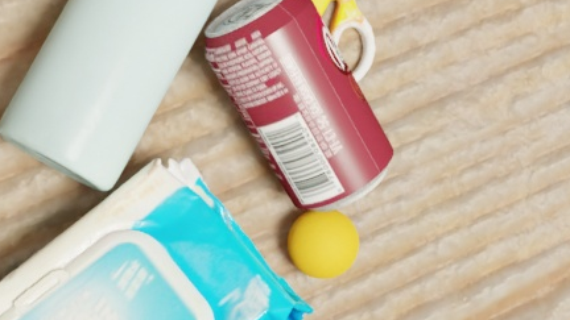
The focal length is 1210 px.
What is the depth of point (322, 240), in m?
0.658
